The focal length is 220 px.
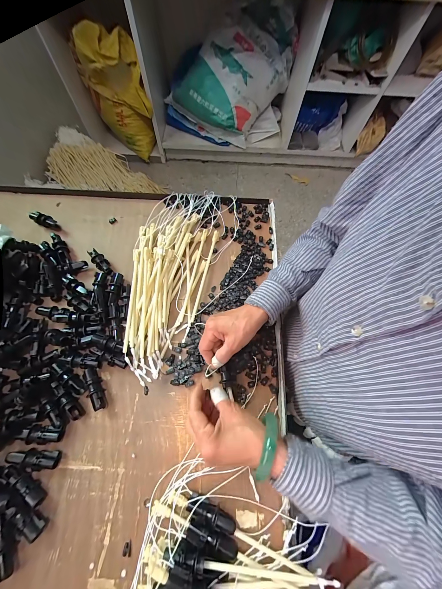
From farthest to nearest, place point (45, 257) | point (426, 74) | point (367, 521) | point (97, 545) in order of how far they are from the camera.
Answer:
point (426, 74)
point (45, 257)
point (97, 545)
point (367, 521)

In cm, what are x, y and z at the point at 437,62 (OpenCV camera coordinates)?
(104.4, -111.9, 104.3)

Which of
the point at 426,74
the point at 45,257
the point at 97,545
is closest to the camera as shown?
the point at 97,545

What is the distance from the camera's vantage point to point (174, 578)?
0.234m

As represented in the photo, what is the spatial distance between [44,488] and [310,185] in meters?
1.681

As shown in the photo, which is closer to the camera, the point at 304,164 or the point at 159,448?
the point at 159,448

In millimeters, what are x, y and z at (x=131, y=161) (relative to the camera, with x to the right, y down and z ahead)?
(-574, -854, 1387)

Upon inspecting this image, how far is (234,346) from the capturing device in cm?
30.5

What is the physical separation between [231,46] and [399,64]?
778 millimetres

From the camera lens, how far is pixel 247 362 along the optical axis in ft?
1.207

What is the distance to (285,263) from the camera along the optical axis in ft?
1.125

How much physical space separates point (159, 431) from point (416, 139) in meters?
0.465

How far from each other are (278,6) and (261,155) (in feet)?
1.867

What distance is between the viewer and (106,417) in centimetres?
34.0

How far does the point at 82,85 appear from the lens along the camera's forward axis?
122.7cm

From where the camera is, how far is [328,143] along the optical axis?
1.346m

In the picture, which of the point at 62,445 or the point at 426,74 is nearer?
the point at 62,445

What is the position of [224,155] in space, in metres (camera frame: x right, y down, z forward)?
(0.026, -0.900, 1.401)

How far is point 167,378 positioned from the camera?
1.182 ft

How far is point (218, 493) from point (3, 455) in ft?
1.049

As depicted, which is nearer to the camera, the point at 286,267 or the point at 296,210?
the point at 286,267

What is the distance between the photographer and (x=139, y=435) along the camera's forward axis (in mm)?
331

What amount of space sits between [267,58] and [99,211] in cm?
123.2
